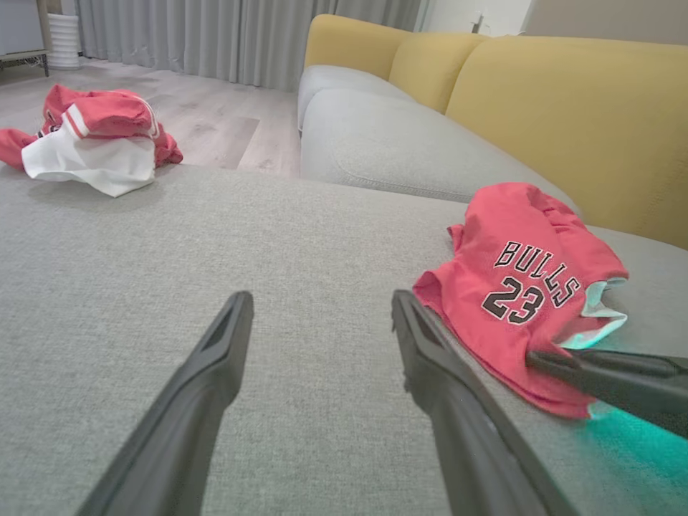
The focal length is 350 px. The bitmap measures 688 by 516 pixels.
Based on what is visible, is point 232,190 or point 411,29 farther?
point 411,29

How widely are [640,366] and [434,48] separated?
2.03 m

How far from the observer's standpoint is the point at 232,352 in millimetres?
83

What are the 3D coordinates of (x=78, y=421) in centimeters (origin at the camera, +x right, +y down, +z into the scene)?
(-12.0, 7.4, 14.4)

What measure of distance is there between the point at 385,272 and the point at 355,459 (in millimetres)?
148

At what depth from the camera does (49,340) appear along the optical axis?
0.17 meters

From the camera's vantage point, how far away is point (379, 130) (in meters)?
0.85

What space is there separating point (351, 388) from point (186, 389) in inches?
5.25

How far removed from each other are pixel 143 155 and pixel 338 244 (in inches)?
8.05

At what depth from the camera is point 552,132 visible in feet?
3.09

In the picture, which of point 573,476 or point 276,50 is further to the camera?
point 276,50

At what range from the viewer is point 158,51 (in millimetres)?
3179

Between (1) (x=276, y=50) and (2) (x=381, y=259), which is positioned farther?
(1) (x=276, y=50)

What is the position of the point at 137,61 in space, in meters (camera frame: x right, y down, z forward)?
(-1.949, -1.866, 3.197)

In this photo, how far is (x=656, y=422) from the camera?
16.5 centimetres

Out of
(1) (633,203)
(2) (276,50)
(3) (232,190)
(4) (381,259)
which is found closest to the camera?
(4) (381,259)

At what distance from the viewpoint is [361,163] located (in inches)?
26.56

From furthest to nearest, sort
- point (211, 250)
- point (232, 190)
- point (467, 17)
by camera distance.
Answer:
point (467, 17) → point (232, 190) → point (211, 250)

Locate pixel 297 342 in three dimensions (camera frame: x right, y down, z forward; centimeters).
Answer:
(-2.8, 5.1, 20.5)

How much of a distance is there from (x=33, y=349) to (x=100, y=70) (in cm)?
348.1

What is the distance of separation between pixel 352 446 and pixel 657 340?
0.910 feet

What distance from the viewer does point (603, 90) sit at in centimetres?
81.0

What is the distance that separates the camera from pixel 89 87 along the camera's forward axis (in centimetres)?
219.4
